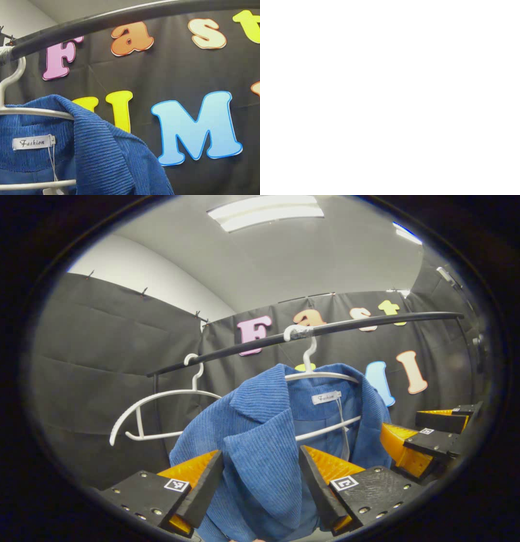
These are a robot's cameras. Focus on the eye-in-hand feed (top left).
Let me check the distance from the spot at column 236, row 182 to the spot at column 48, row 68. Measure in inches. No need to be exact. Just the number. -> 46
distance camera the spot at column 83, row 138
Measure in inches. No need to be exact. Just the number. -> 7
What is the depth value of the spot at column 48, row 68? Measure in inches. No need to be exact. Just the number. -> 42
